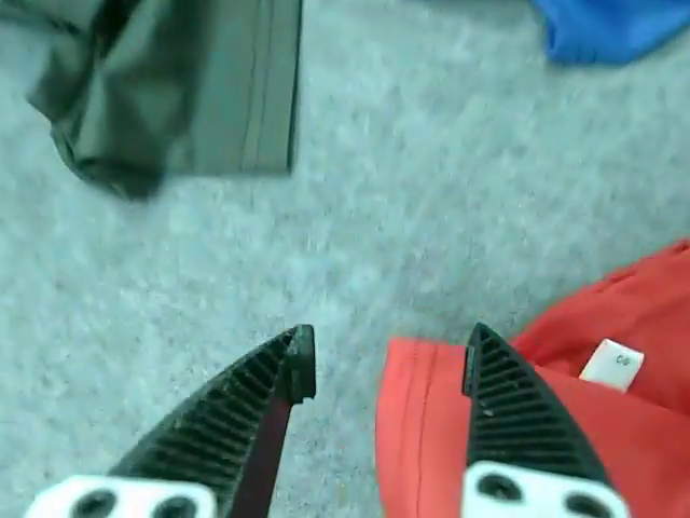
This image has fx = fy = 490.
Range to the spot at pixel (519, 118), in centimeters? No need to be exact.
The spot at pixel (519, 118) has a depth from the camera of 19 cm.

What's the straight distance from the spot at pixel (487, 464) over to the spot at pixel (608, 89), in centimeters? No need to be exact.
From the spot at pixel (487, 464) to the spot at pixel (608, 89) it is 17 cm.

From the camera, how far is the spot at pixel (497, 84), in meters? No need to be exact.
The spot at pixel (497, 84) is at a depth of 0.19 m.

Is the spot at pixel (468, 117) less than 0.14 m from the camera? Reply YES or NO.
NO

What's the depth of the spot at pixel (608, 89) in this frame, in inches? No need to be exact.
In this image, the depth of the spot at pixel (608, 89) is roughly 7 in.

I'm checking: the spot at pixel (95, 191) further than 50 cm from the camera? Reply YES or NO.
NO

